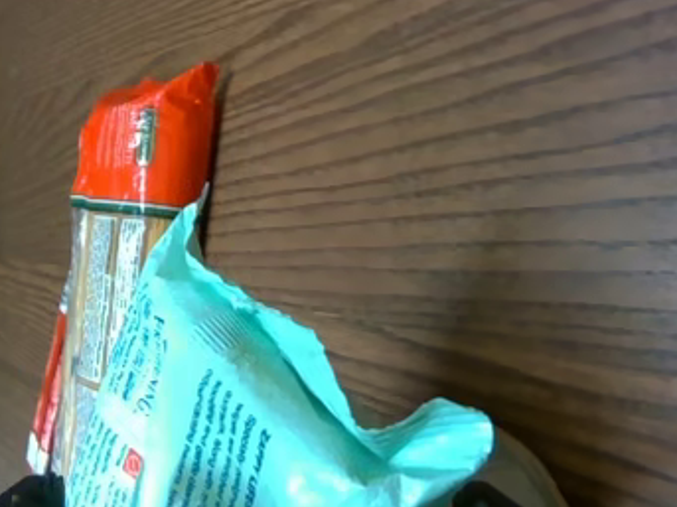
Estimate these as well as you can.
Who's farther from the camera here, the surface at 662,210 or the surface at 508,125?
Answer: surface at 508,125
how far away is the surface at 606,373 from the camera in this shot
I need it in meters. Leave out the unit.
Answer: 0.16
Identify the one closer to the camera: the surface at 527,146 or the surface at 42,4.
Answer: surface at 527,146
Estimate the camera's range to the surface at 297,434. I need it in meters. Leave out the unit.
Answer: 0.08
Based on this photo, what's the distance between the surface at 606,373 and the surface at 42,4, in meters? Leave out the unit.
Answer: 0.45
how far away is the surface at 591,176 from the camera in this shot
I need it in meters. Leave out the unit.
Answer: 0.17
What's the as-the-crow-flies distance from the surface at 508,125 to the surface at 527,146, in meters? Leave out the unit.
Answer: 0.01
